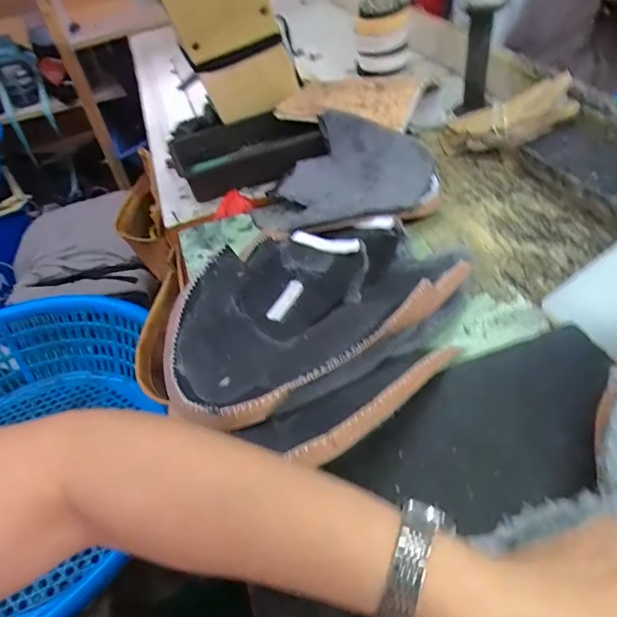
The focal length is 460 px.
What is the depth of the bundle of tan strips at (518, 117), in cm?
62.2
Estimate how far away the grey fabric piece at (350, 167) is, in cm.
58.5
